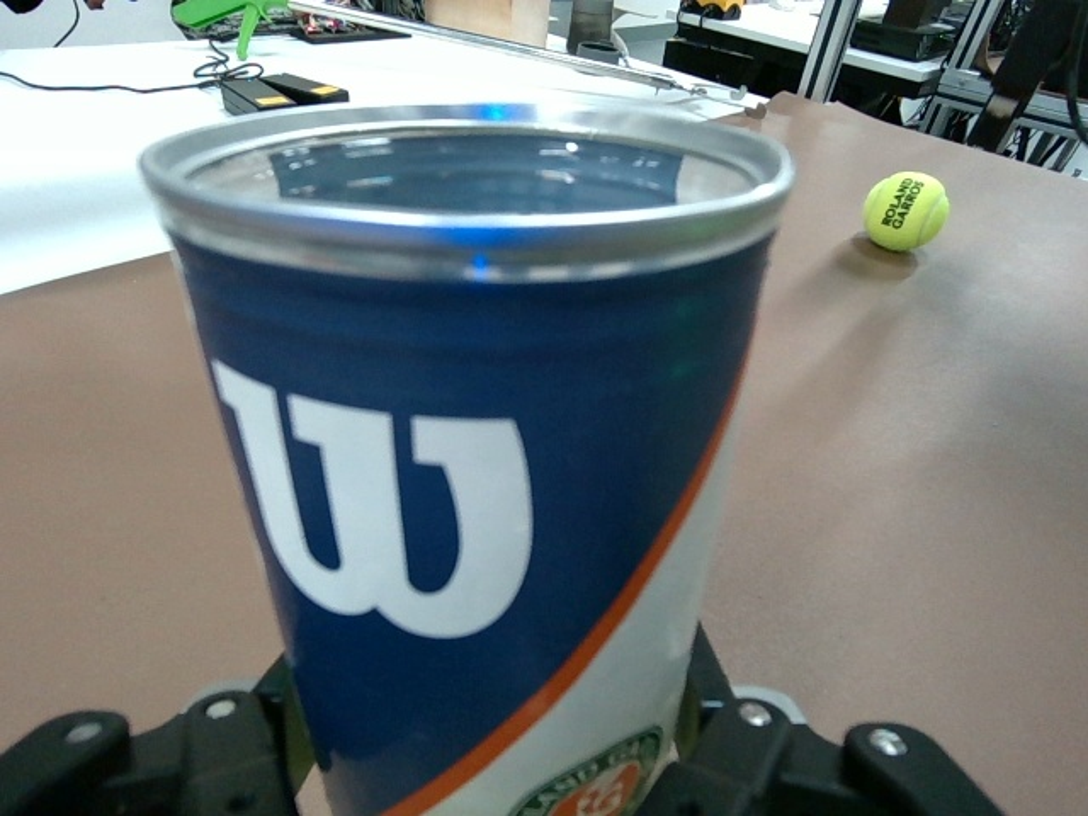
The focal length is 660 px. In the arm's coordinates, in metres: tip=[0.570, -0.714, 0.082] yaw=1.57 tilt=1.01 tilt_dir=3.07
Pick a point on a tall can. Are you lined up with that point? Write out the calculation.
Tall can: at (473, 315)
Going straight down, the gripper lands at: (492, 802)
Gap right in the picture ≈ -0.010 m
Gap up in the picture ≈ -0.036 m (as if seen from straight overhead; perspective puts the point's pixel above the landing spot)
Picture right, in the arm's axes = (cos(yaw), sin(yaw)) = (cos(1.57), sin(1.57)) = (0.001, 1.000)
Picture up, in the arm's axes = (-sin(yaw), cos(yaw)) = (-1.000, 0.001)
Move = gap right * picture right + gap up * picture up = -0.010 * (0.001, 1.000) + (-0.036) * (-1.000, 0.001) = (0.036, -0.010) m
Goal = tip + move = (0.570, -0.714) + (0.036, -0.010) = (0.606, -0.724) m
Distance to move = sqrt(0.036^2 + (-0.010)^2) = 0.037 m
Lined up (within 0.02 m)? 0.037 >= 0.02, so no
